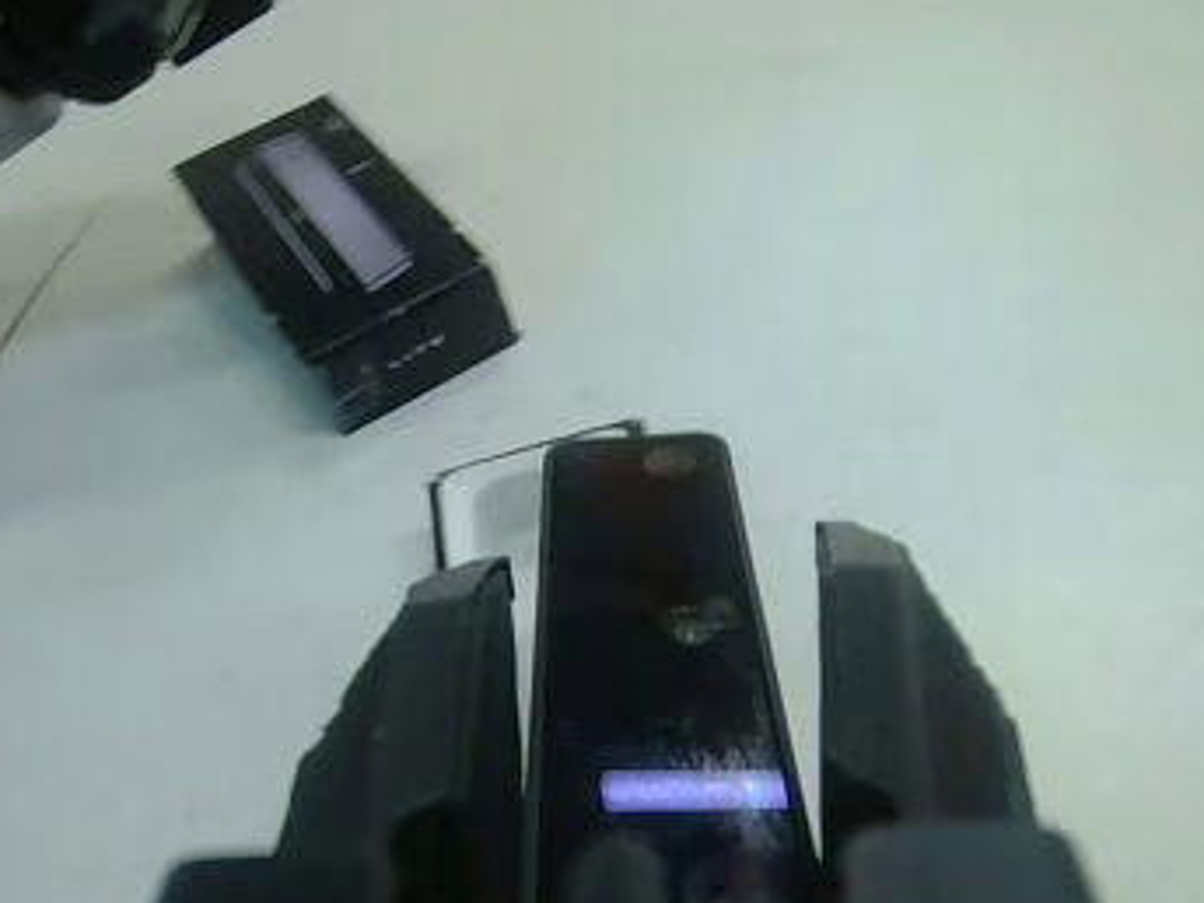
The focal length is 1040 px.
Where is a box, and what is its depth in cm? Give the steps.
Position in the image: (383, 295)
Endpoints: (266, 308), (426, 200)
Size in the image = √((426 - 266)² + (308 - 200)²) = 193 px
True size ≈ 5.1 cm
Depth = focal length · true size / size in the image = 1040 · 5.1 / 193 = 27.5 cm
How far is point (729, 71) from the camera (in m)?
0.332
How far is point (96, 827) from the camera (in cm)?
21.2
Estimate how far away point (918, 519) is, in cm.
22.2
